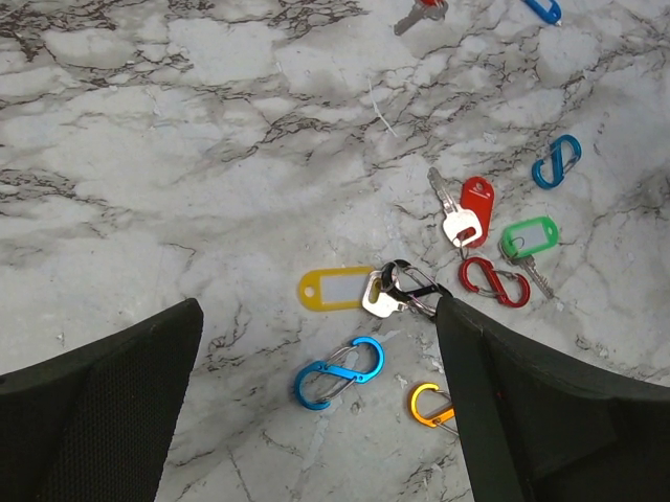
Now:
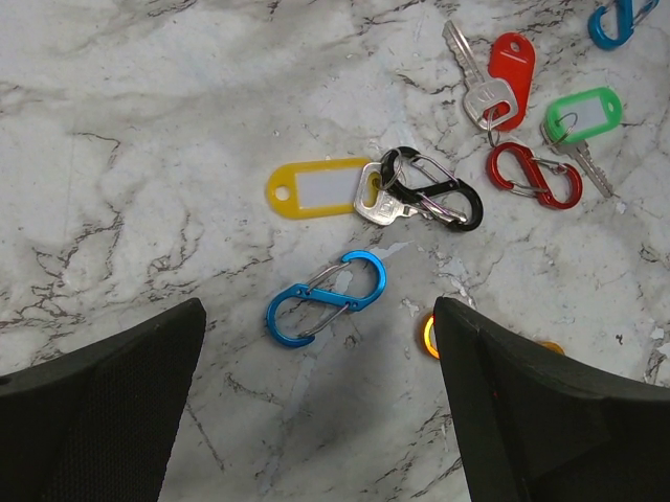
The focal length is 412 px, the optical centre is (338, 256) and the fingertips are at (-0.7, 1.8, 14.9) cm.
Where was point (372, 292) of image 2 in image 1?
[373, 368]
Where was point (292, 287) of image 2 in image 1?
[314, 362]
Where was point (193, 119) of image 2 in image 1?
[248, 235]
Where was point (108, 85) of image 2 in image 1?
[190, 209]
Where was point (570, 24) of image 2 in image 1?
[519, 170]
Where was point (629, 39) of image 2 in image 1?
[562, 182]
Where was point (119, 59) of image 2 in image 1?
[200, 191]
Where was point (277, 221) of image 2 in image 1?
[305, 312]
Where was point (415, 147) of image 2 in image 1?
[407, 260]
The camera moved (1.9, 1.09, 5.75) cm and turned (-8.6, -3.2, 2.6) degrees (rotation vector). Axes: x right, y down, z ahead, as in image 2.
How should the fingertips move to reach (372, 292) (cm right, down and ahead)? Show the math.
Same point in image 1: (373, 368)
Lens distortion: small
Without the rotation = (373, 368) rotated by (8.6, 3.2, -2.6) degrees = (399, 302)
Shift in x = 399 - 372 = 27 px
Pixels from centre = 399 - 338 = 61 px
Depth = (focal length * move right - pixels from centre * move ahead) / shift = (412 * 1.9 - 61 * 5.75) / 27 = (782.8 - 350.75) / 27 = 432.05 / 27 = 16.0 cm
Right of the camera = (x - centre x) * depth / focal length = (372 - 338) * 16.0 / 412 = 1.3 cm
Down from the camera = (y - centre y) * depth / focal length = (292 - 256) * 16.0 / 412 = 1.4 cm
Offset = (right, down, depth) - fingertips = (1.3, 1.4, 16.0) - (-0.7, 1.8, 14.9) = (2.0, -0.4, 1.1) cm
If I closed now, would that point be between the fingertips? maybe
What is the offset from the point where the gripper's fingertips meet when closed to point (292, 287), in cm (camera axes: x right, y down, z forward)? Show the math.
Same point in image 1: (314, 362)
Lens distortion: small
Without the rotation = (314, 362) rotated by (8.6, 3.2, -2.6) degrees = (341, 298)
Shift in x = 341 - 292 = 49 px
Pixels from centre = 341 - 338 = 3 px
Depth = (focal length * move right - pixels from centre * move ahead) / shift = (412 * 1.9 - 3 * 5.75) / 49 = (782.8 - 17.25) / 49 = 765.55 / 49 = 15.6 cm
Right of the camera = (x - centre x) * depth / focal length = (292 - 338) * 15.6 / 412 = -1.7 cm
Down from the camera = (y - centre y) * depth / focal length = (287 - 256) * 15.6 / 412 = 1.2 cm
Offset = (right, down, depth) - fingertips = (-1.7, 1.2, 15.6) - (-0.7, 1.8, 14.9) = (-1.0, -0.6, 0.7) cm
If I closed now, would that point be between the fingertips? maybe
